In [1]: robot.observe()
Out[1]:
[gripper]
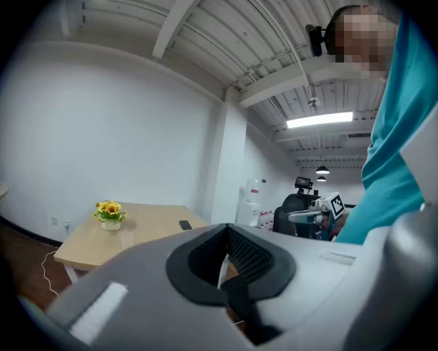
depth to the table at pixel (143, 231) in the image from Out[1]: 1.9 ft.
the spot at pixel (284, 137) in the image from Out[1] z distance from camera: 8.5 ft.
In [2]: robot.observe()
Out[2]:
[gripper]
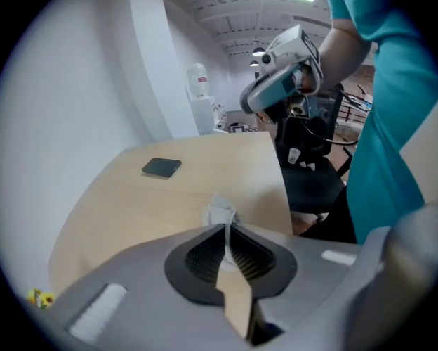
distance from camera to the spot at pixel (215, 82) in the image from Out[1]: 5.0 ft.
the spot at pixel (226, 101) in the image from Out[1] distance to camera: 5.3 ft.
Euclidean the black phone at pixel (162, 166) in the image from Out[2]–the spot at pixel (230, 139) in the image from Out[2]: 0.9 ft.
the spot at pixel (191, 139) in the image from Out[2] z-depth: 1.5 ft.
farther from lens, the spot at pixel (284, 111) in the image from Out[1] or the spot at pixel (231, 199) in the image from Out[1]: The spot at pixel (284, 111) in the image from Out[1].
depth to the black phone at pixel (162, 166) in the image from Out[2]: 1.1 ft.
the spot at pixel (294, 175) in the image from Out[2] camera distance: 1.9 ft.
